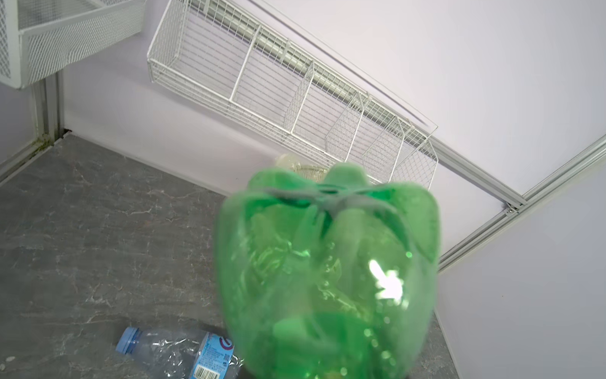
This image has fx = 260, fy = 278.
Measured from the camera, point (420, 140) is 63.3 centimeters away.
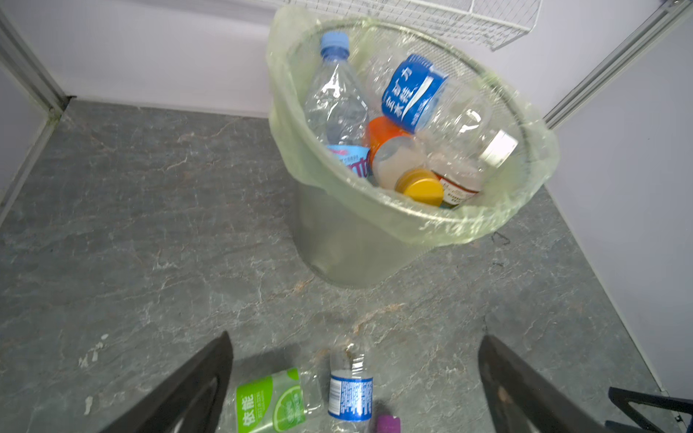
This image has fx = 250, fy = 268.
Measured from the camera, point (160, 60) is 46.2 centimeters away.
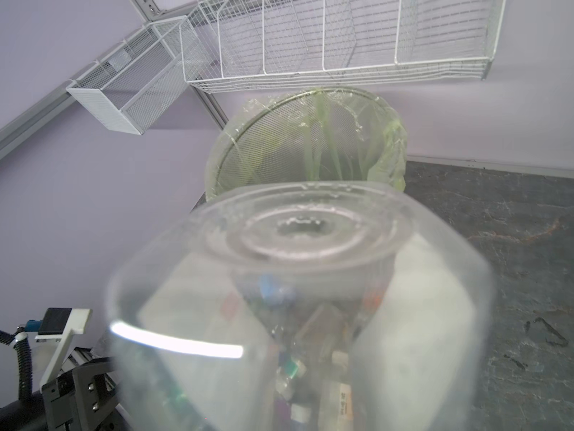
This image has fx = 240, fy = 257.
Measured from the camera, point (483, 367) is 34.3 centimeters away.
